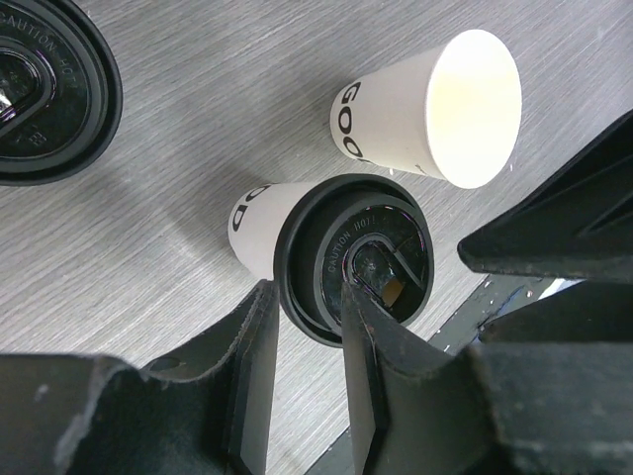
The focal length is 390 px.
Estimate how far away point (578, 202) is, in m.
0.12
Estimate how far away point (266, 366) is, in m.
0.11
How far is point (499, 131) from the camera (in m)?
0.24
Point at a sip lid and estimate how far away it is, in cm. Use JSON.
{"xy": [60, 79], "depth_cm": 16.0}
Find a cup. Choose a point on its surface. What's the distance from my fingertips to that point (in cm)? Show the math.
Where the fingertips would meet: at (308, 287), depth ≈ 14.9 cm
Cup: at (436, 114), depth ≈ 20.7 cm
Forward = object depth - fingertip depth = 20.7 - 14.9 = 5.8 cm
Right of the fingertips ≈ 6.7 cm
Down from the fingertips ≈ -8.5 cm
Straight-line distance = √(forward² + right² + down²) = √(5.8² + 6.7² + (-8.5)²) = 12.3 cm
